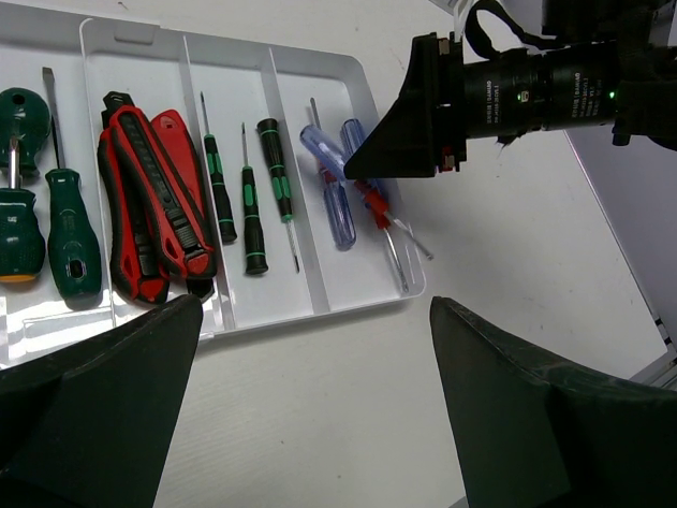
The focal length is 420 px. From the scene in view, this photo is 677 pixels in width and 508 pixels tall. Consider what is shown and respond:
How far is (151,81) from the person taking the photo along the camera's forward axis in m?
0.371

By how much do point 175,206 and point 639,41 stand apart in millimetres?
318

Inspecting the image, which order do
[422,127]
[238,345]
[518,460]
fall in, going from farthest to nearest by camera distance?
[238,345]
[422,127]
[518,460]

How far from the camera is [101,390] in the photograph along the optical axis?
0.086 metres

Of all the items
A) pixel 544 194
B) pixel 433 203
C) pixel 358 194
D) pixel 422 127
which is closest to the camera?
pixel 422 127

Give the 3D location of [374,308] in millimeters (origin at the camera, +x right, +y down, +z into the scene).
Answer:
(35, 52, 406)

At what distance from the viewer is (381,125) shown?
13.11 inches

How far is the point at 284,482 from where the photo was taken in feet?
1.055

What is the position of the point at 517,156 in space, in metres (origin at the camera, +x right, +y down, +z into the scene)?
(0.246, -0.134, 0.583)

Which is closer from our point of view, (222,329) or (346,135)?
(222,329)

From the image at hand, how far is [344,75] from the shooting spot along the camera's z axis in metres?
0.468

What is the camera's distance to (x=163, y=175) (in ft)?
1.030

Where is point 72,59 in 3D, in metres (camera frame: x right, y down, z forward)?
(-0.223, -0.163, 0.345)

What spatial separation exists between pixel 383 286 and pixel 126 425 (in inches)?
13.15

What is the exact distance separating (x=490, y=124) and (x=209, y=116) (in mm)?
245

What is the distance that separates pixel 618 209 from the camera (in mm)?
679

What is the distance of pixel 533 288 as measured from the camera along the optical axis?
1.687 feet

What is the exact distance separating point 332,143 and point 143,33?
0.185 meters

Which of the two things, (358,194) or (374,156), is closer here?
(374,156)

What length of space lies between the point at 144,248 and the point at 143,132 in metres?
0.090

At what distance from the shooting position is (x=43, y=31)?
32.7 cm

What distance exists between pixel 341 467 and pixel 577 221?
18.75 inches

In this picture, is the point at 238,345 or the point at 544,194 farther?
the point at 544,194
